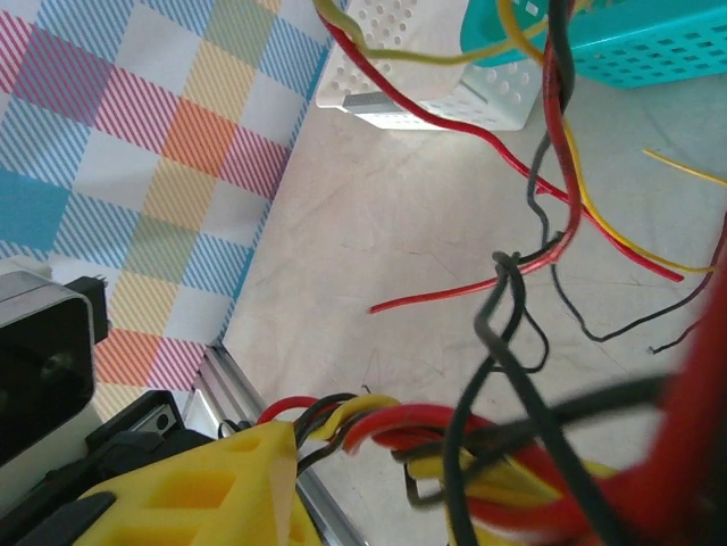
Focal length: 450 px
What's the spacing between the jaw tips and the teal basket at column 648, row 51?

About 23.7 cm.

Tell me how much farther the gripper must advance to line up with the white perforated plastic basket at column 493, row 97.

About 25.8 cm.

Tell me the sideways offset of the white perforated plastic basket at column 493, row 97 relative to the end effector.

Right: 9.0 cm.

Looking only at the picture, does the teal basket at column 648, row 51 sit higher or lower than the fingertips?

Higher.

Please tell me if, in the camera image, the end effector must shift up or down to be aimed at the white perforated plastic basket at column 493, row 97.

Up.

